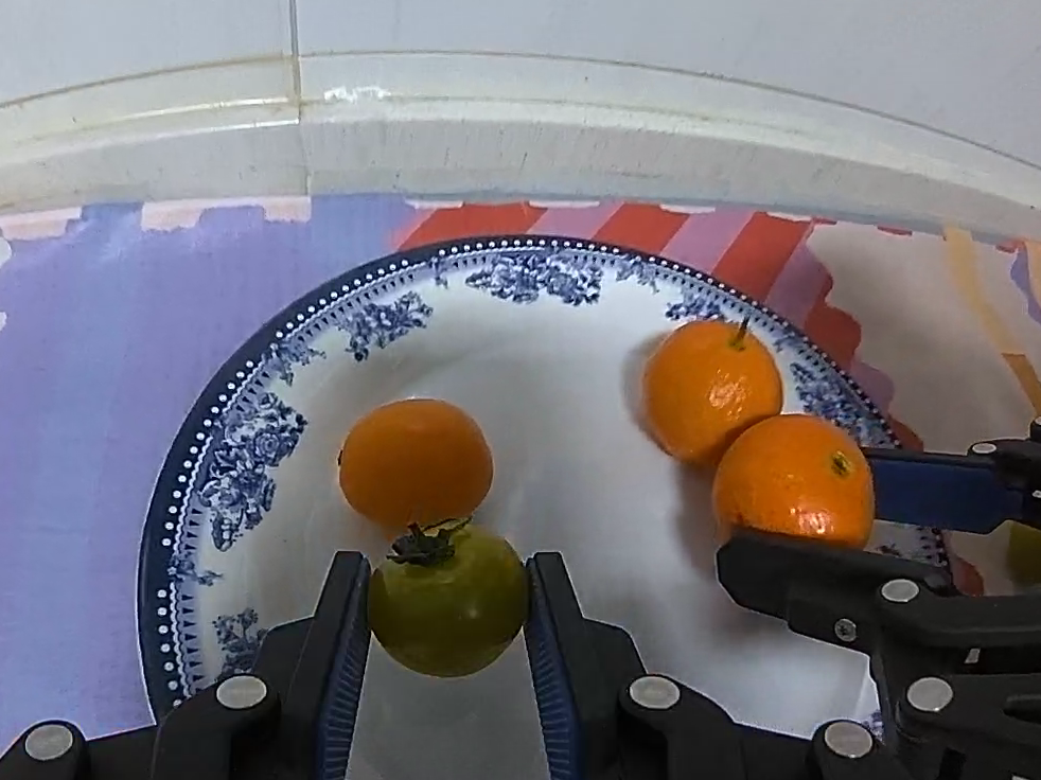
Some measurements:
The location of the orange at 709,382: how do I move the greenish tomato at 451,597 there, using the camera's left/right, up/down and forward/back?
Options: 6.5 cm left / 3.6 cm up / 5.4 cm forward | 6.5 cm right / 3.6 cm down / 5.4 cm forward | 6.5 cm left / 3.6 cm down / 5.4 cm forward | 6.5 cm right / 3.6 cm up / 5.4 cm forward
6.5 cm right / 3.6 cm up / 5.4 cm forward
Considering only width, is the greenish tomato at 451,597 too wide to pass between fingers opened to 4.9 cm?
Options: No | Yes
No
